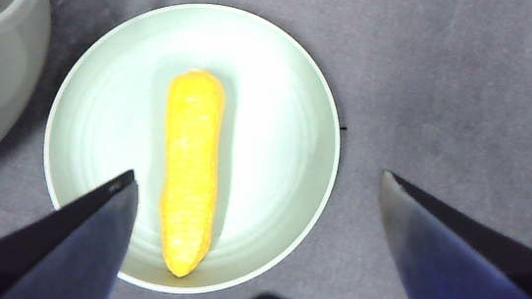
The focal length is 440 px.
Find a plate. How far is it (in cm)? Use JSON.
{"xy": [282, 146], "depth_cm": 32.4}
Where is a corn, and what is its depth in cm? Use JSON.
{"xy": [190, 170], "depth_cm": 28.4}
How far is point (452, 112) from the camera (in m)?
0.341
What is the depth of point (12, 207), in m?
0.308
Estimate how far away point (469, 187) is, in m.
0.325
